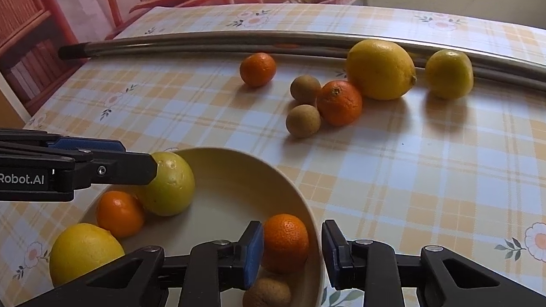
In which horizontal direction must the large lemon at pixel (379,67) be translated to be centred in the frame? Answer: left
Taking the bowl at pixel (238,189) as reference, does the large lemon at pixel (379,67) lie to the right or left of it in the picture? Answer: right
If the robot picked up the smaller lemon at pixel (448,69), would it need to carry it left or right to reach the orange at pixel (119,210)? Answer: left
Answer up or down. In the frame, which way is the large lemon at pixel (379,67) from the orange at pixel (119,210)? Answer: up
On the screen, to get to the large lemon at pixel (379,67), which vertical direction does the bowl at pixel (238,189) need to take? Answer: up
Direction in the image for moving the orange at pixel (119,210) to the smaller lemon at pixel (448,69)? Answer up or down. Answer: up
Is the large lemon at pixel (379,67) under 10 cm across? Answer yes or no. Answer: yes
